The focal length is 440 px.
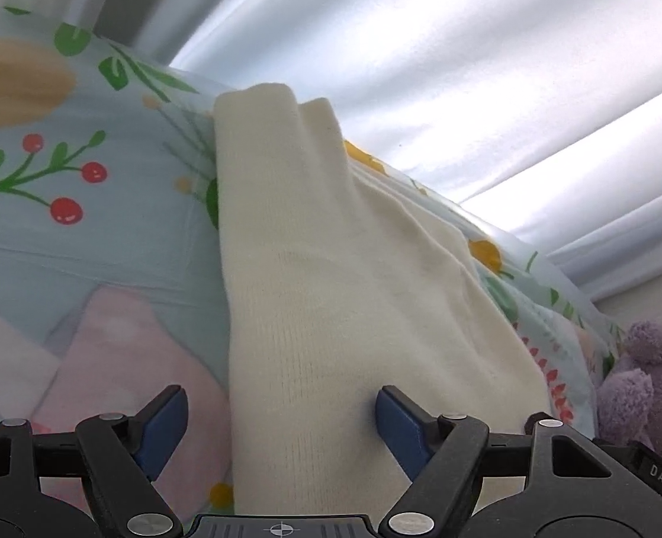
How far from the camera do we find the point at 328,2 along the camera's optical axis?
25.1cm

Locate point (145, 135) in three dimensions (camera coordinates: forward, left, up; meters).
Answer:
(0.198, 0.089, 0.066)

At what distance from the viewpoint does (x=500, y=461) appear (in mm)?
89

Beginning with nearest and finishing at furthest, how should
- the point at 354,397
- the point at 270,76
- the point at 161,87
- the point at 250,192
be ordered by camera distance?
the point at 354,397 → the point at 250,192 → the point at 161,87 → the point at 270,76

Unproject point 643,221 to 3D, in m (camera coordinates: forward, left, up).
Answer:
(0.519, -0.452, 0.072)

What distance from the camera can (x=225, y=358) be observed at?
0.599 feet

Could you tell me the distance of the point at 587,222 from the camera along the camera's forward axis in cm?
50.3

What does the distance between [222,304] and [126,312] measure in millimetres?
46

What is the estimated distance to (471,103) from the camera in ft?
1.158

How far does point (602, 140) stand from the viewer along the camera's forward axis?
1.264 ft

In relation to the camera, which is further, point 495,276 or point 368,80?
point 495,276

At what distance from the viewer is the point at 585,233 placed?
52.2 centimetres

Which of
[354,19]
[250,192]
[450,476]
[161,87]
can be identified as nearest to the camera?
[450,476]

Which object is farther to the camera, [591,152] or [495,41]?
[591,152]

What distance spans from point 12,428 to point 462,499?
9.6cm

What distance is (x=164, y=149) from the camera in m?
0.204

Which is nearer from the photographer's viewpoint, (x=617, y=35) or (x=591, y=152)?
(x=617, y=35)

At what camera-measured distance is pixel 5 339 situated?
0.400 feet

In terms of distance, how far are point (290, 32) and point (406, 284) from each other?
7.34 inches

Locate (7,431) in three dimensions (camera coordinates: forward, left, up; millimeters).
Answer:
(74, 70, -36)

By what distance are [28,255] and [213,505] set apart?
0.393 feet

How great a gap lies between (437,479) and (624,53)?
1.266 ft

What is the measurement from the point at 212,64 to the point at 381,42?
0.394 ft
